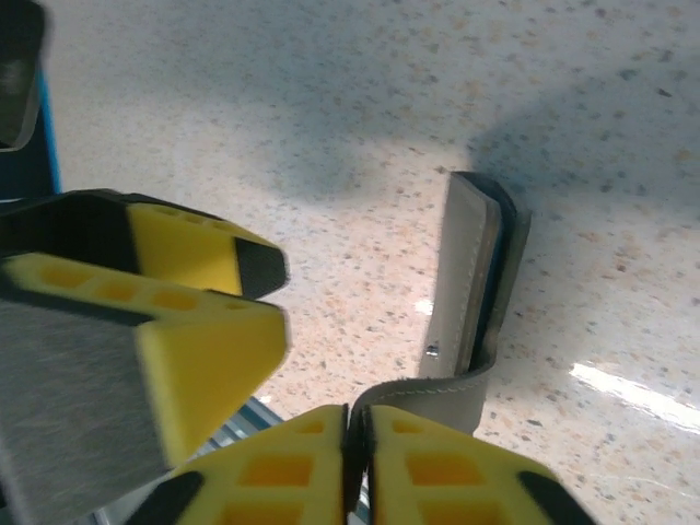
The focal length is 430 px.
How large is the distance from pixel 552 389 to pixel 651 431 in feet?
0.108

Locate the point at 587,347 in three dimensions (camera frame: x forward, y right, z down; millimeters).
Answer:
(154, 86, 29)

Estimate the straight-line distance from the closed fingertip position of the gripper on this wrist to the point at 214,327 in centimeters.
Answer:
3.9

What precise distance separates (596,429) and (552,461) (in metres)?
0.025

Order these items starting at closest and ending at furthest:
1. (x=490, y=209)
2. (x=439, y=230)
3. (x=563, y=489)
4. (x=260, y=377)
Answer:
(x=563, y=489), (x=260, y=377), (x=490, y=209), (x=439, y=230)

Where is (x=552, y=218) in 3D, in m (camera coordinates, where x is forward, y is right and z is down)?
(0.154, 0.073, -0.018)

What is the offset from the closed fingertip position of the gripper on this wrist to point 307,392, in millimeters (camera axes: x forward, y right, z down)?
(182, -29, 46)

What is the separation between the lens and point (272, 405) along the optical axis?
307mm

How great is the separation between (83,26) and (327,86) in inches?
13.56

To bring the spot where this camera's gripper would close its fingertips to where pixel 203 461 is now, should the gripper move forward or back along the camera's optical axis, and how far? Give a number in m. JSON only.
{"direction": "back", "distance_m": 0.027}

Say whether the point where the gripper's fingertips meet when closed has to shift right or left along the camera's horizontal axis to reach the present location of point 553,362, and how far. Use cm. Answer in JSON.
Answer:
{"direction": "right", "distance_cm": 7.6}

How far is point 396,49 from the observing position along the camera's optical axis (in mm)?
184

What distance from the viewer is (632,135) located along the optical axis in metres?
0.133

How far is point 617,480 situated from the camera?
15.6 centimetres

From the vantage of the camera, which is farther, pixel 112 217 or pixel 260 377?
pixel 112 217

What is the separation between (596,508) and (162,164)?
35.9 cm

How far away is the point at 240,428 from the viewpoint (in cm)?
34.9

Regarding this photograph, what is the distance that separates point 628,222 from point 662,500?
0.097m

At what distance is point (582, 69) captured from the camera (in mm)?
139

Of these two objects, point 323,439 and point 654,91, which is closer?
point 323,439

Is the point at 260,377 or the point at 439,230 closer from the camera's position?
the point at 260,377

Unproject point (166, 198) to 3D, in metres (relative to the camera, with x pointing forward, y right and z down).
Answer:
(0.358, -0.155, -0.057)

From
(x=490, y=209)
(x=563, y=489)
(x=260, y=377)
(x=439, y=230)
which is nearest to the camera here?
(x=563, y=489)

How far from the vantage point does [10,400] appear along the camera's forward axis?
83 millimetres

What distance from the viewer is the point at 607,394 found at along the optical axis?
0.153m

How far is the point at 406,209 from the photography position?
0.196 meters

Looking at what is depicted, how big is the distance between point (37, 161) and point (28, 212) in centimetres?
59.6
